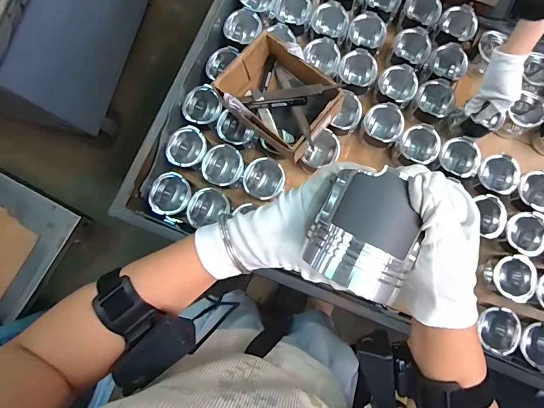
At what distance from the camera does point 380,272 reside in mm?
268

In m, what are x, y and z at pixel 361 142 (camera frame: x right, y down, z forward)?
(0.205, -0.140, 0.812)

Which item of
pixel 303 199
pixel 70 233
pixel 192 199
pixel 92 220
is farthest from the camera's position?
pixel 92 220

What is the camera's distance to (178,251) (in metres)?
0.349

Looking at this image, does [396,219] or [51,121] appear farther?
[51,121]

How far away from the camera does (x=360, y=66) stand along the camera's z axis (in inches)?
32.17

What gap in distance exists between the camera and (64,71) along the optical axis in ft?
3.404

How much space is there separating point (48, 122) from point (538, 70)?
1590 mm

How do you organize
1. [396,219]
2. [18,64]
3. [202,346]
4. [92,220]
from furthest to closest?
[92,220]
[18,64]
[202,346]
[396,219]

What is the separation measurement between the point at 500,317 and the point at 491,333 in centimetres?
3.7

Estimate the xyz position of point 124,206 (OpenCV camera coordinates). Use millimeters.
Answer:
(-275, 1, 732)

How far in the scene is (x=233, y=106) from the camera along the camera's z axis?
657 millimetres

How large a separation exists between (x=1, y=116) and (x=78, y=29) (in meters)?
0.683

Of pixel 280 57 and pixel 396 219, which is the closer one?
pixel 396 219

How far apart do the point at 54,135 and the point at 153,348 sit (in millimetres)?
1386

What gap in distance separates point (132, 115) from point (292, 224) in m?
1.367

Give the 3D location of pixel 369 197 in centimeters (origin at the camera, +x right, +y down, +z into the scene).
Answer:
(7.0, -0.5, 25.7)

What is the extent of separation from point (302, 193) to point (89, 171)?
128.9 cm

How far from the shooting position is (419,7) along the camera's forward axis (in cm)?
77.2

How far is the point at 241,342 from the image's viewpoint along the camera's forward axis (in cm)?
48.3

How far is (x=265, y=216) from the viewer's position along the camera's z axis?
32.8cm

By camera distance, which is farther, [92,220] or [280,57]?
[92,220]

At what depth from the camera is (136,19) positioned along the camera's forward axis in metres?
1.271
